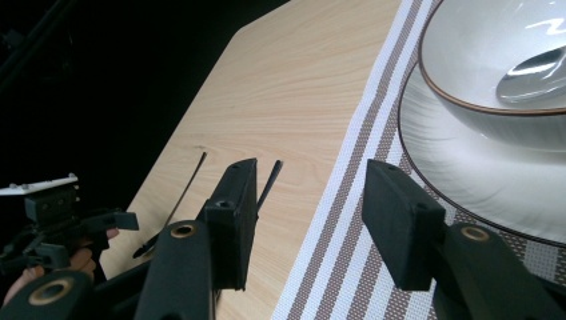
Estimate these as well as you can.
farther from lens, the surface at (437, 264) or the surface at (183, 42) - The surface at (183, 42)
the surface at (103, 267) depth from viewpoint - 20.8 inches
estimated depth of the surface at (526, 210) - 5.5 inches
lens-to-surface at (447, 67) distance - 6.2 inches
range to the surface at (451, 178) - 6.5 inches
the surface at (357, 186) z distance from camera - 9.0 inches
